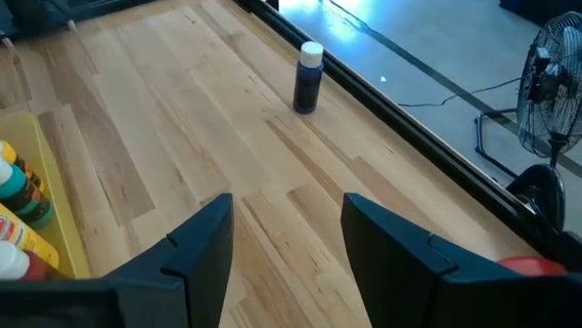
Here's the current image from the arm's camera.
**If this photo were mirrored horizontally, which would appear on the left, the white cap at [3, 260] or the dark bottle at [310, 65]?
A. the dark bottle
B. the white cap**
A

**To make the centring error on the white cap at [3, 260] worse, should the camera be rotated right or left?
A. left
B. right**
B

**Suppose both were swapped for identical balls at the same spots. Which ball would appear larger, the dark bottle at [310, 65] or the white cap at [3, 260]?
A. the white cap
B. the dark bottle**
A

